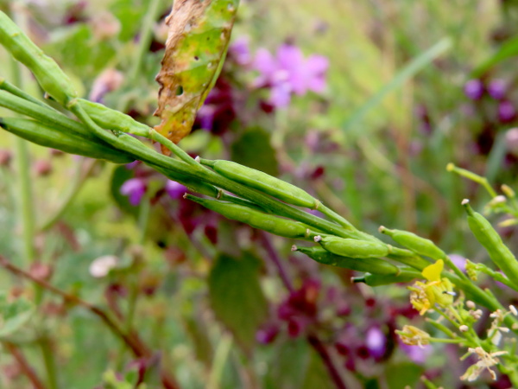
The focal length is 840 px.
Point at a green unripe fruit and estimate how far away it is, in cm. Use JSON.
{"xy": [255, 218], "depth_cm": 12.3}
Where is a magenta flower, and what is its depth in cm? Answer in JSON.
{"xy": [289, 73], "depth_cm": 24.7}
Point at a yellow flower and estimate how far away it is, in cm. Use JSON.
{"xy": [432, 290], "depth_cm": 12.7}
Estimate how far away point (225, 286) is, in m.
0.213
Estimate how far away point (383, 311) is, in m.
0.211
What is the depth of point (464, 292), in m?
0.131
